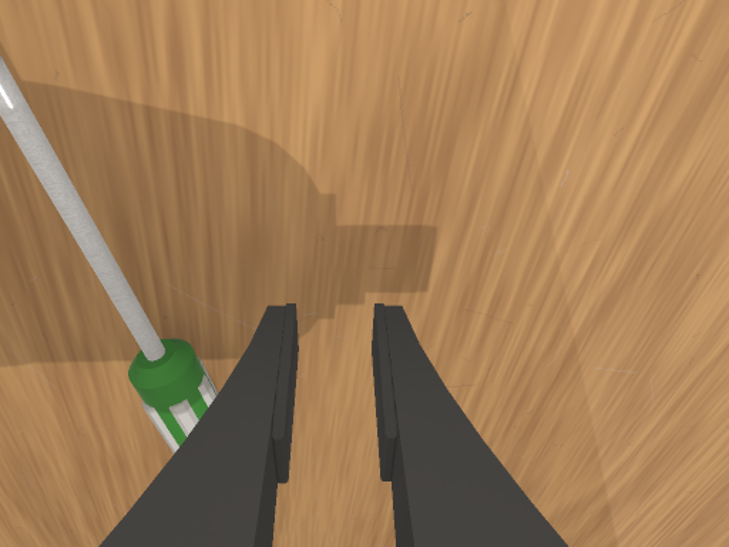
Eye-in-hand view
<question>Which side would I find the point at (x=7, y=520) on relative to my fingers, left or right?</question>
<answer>The answer is left.</answer>
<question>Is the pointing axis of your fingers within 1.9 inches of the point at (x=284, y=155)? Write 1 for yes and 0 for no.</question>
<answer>1</answer>
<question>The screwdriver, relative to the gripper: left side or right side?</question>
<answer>From what I can see, left.</answer>
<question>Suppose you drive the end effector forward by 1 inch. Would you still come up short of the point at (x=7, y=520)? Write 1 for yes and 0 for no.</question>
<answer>0</answer>
